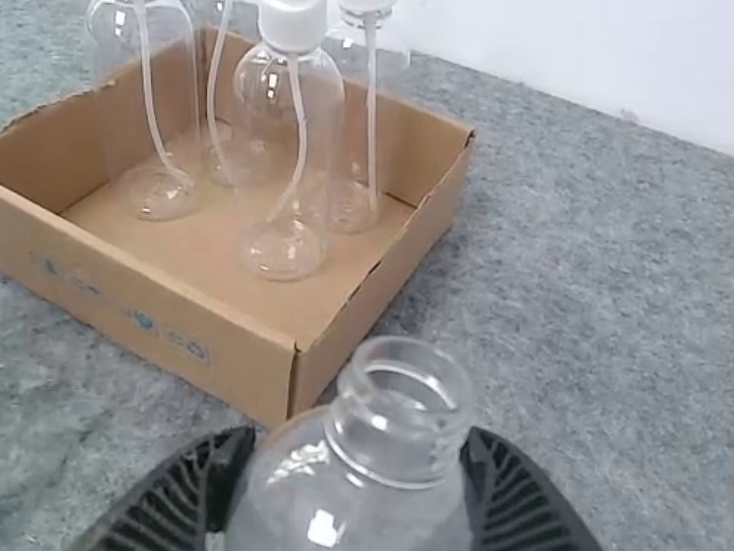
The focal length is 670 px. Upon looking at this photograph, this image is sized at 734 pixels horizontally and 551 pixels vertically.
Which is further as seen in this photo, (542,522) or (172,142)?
(172,142)

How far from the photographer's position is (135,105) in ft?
0.938

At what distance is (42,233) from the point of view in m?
0.237

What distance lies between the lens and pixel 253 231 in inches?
12.32

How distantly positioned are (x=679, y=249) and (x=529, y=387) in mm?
138

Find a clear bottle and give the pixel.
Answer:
(348, 517)

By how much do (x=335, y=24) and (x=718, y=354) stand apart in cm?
22.0

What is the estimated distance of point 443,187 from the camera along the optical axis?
288 mm

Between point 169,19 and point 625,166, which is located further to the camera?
point 625,166

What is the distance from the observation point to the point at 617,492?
24.6cm

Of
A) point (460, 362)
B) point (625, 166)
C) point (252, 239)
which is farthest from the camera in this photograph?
point (625, 166)

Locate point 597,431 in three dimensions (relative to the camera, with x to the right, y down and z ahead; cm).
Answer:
(9.1, 6.2, 26.5)

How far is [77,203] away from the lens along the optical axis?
314 millimetres

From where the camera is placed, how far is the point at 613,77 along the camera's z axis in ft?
1.415

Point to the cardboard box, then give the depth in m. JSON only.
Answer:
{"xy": [145, 319], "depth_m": 0.236}

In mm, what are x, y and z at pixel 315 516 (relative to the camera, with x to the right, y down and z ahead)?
(-8, 40, 109)

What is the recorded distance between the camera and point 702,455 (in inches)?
10.36

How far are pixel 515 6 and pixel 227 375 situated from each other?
1.040 feet

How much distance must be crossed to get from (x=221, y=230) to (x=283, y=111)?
8.8 centimetres
